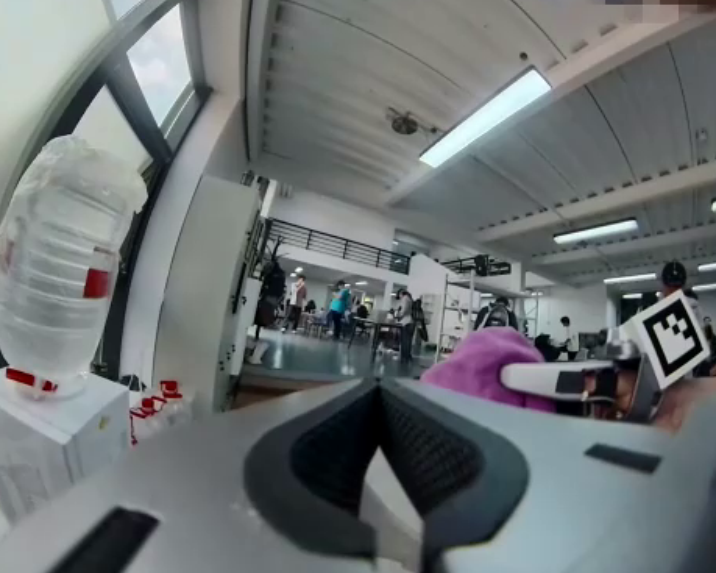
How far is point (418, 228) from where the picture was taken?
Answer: About 3.44 m from the camera.
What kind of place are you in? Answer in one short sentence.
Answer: I am in a large, bright indoor workspace with a high white ceiling and long lights.
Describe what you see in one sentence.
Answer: Past a dark-padded gripper, I see a large indoor room with people in the background, a big clear plastic bottle on a white box at the left, and a purple cloth held near another gripper with a black-and-white marker at the right.
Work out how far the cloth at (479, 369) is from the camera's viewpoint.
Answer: Looks like 0.21 m.
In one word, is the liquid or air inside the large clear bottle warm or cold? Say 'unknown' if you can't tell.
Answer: Unknown
